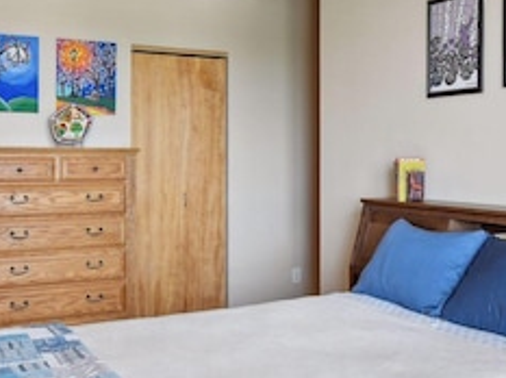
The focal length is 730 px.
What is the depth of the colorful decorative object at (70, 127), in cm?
492.6
